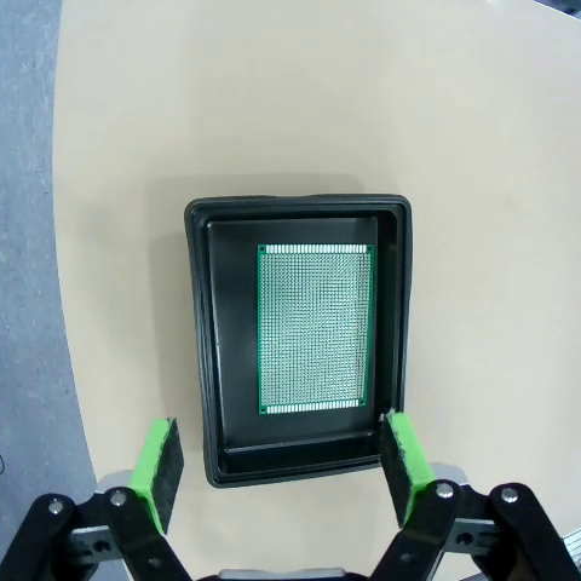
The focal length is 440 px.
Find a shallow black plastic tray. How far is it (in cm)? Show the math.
Pixel: (249, 448)
Edges: (197, 344), (406, 327)
Size in the image = sqrt((406 - 197)^2 + (344 - 327)^2) = 210 px
Real size ≈ 13.4 cm
Depth = focal length * real size / size in the image = 440 * 13.4 / 210 = 28.1 cm
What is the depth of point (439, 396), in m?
0.33
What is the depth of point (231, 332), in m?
0.29
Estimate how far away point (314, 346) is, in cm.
29.9
